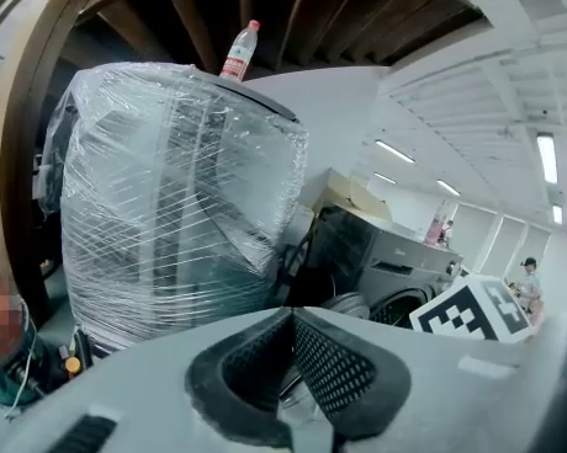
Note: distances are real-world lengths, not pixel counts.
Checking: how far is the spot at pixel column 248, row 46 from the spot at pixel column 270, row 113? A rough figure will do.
25cm
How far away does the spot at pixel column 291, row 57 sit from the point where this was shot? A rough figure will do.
128cm
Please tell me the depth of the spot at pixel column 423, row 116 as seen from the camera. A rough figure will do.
227cm
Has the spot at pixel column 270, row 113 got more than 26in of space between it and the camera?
no
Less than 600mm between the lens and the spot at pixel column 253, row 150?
yes
